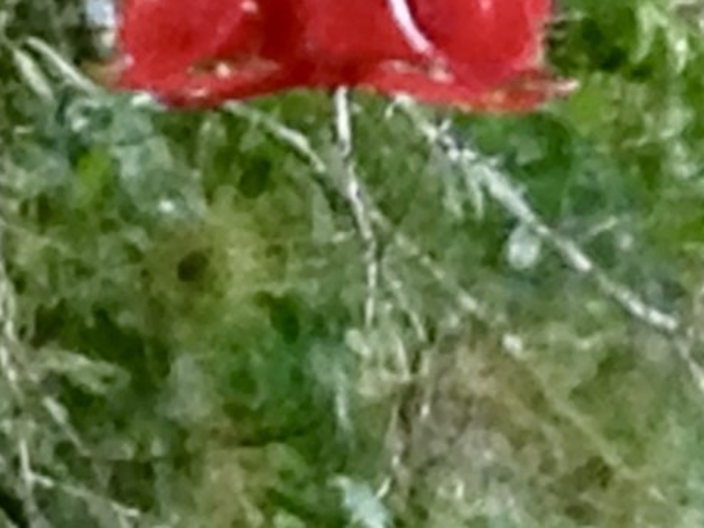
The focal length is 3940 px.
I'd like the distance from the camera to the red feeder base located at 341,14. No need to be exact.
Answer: about 1.3 meters
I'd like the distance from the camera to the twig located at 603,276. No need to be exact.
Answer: about 1.8 meters
